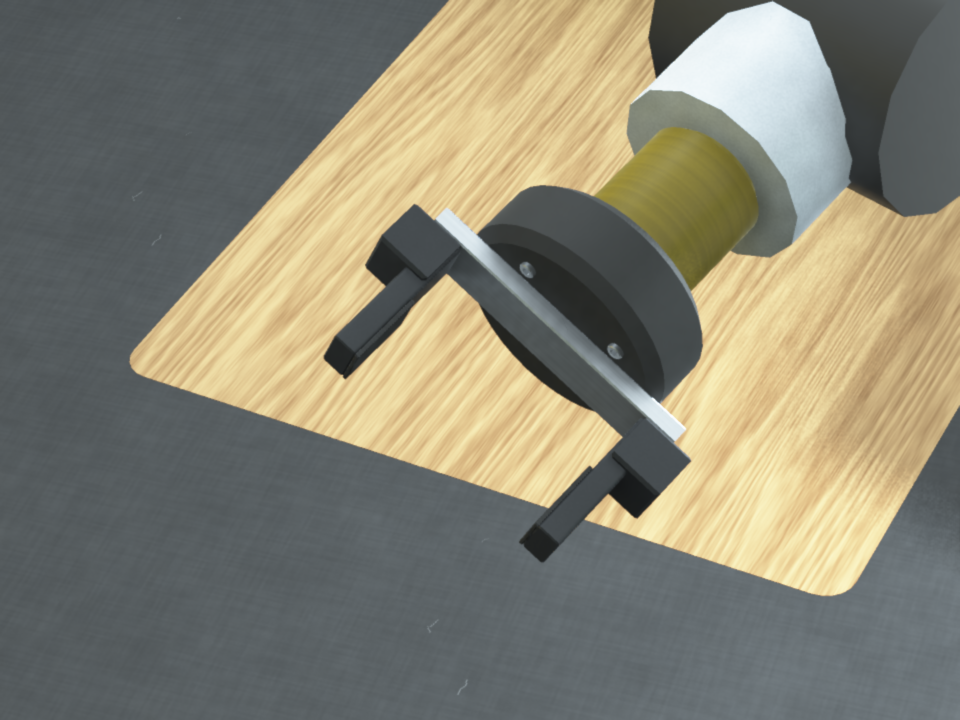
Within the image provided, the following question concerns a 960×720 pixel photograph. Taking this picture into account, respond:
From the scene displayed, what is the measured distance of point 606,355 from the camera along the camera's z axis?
0.88m

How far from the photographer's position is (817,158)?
0.90 metres

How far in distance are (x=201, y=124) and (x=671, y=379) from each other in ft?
2.50

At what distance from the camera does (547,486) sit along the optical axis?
138.1 centimetres

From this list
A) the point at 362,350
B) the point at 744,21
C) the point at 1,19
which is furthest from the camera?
the point at 1,19

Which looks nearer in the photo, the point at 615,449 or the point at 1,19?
the point at 615,449

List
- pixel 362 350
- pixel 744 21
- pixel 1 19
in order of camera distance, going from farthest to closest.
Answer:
pixel 1 19 > pixel 744 21 > pixel 362 350

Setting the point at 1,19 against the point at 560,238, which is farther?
the point at 1,19

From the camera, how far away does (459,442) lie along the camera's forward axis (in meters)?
1.41

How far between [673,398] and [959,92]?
514mm

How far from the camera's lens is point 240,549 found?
1.36 meters

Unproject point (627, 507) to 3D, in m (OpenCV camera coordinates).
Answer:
(0.042, 0.042, 0.881)

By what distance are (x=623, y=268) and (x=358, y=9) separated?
0.84 meters

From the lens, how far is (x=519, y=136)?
158.3 cm

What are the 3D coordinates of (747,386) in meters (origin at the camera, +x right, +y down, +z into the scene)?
(0.124, 0.012, 1.429)

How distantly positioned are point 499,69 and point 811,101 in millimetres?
738

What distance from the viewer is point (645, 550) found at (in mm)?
1348

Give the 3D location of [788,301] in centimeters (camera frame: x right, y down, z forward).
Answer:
(14.8, -2.8, 147.5)

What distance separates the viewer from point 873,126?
0.90 m

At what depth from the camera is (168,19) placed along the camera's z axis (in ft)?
5.50

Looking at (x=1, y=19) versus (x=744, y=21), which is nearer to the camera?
(x=744, y=21)

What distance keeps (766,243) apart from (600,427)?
1.614ft

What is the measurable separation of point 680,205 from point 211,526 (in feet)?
1.72
